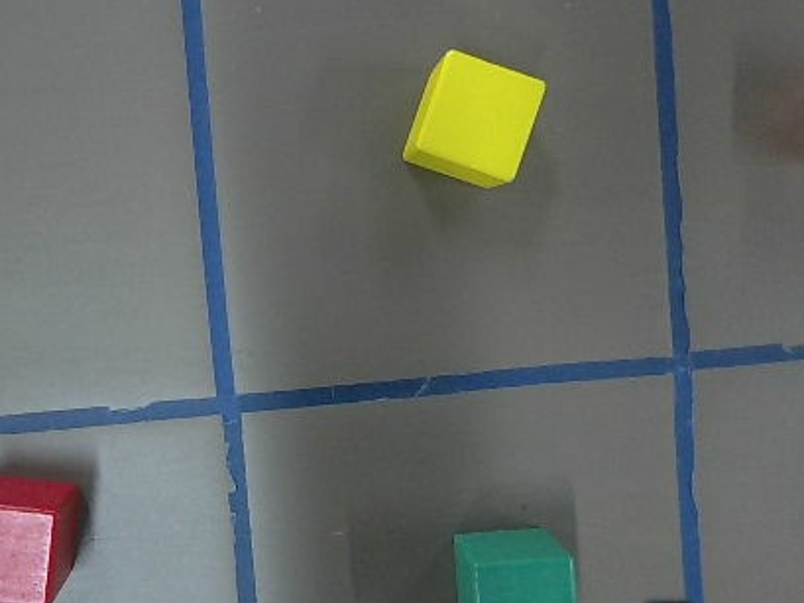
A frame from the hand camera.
**With the camera looking straight north, which compass direction, east or west, leads from the green block at (517,576) toward the red block at (18,523)?**
West

**After applying np.flipud to the image, which would appear higher, the red block at (18,523) or the yellow cube at (478,109)?**
The red block

**Using column numbers that increase to the right, is the column of the yellow cube at (478,109) the bigger number compared with the red block at (18,523)?**
Yes

